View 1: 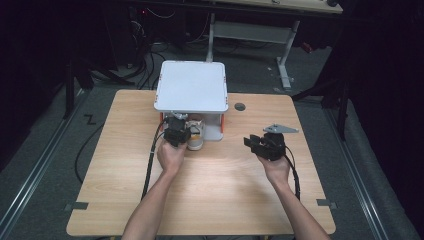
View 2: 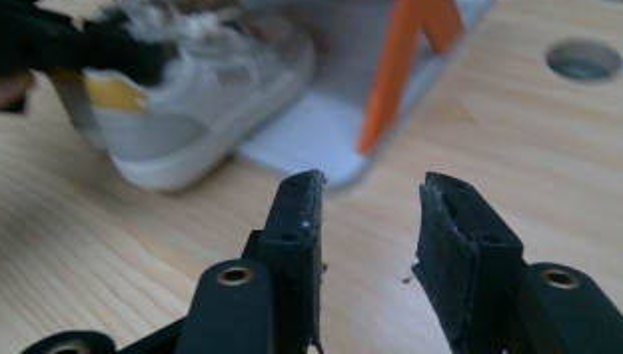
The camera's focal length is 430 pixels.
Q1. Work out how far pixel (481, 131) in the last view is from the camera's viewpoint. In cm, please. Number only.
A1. 26.6

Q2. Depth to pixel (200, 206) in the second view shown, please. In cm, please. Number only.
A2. 26.8

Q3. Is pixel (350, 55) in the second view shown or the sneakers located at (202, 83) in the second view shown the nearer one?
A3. sneakers located at (202, 83) in the second view shown

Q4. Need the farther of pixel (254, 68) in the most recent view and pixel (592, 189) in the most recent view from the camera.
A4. pixel (254, 68) in the most recent view

